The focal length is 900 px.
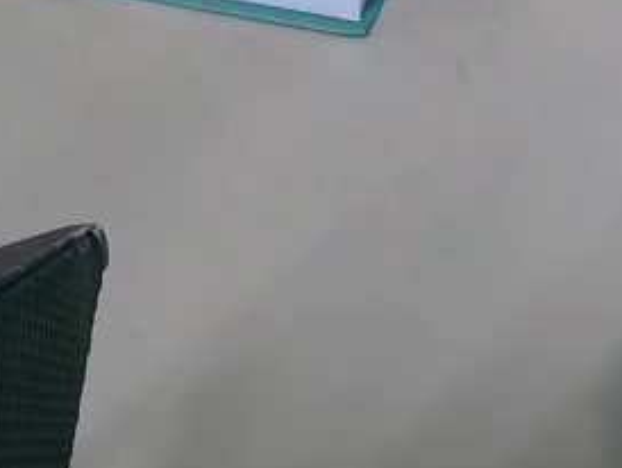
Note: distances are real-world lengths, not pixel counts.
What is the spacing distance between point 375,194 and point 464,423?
0.175ft

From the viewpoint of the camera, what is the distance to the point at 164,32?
22.0cm

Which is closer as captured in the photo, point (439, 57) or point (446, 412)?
point (446, 412)

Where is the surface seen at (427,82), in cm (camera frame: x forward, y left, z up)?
(20.6, -2.7, 3.5)

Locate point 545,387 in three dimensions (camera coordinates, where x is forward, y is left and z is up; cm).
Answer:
(15.1, -3.9, -2.5)

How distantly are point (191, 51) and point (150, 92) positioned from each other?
17 mm

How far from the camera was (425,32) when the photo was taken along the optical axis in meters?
0.22

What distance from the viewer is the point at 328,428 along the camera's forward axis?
14.7cm

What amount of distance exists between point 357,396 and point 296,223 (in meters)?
0.04

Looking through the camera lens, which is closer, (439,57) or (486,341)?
(486,341)

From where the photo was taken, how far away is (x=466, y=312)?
6.38 inches

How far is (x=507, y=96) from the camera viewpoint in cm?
20.3

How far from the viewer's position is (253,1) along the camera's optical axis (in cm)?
22.4

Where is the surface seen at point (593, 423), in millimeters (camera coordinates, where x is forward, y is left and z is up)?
(145, -45, -30)

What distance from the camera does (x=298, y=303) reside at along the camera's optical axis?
0.16 meters

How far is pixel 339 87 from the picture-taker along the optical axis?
8.10 inches

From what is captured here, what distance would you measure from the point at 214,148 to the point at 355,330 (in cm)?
5.6

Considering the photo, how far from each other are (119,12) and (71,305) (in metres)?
0.15

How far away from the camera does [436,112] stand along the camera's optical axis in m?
0.20

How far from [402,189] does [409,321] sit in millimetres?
33
